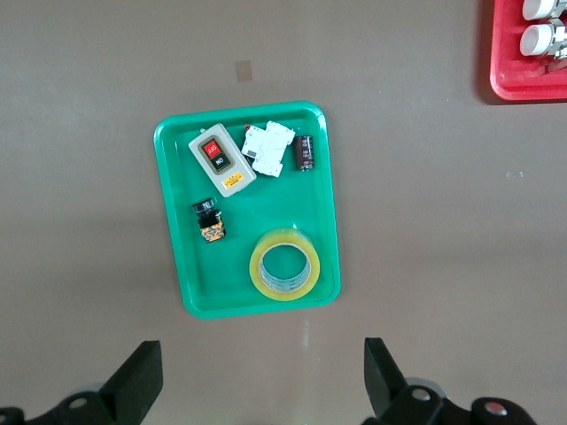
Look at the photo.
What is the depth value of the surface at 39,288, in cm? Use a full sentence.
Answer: Relative to the camera, the surface at 39,288 sits at a depth of 58.5 centimeters.
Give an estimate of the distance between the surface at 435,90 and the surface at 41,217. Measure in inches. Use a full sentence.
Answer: The Euclidean distance from the surface at 435,90 to the surface at 41,217 measures 26.5 inches.
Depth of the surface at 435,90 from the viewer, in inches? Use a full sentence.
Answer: The z-distance from the camera to the surface at 435,90 is 21.3 inches.
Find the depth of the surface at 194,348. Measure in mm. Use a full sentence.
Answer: The camera is separated from the surface at 194,348 by 616 millimeters.
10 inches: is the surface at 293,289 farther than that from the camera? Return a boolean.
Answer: True
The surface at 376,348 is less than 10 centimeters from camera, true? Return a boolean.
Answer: False
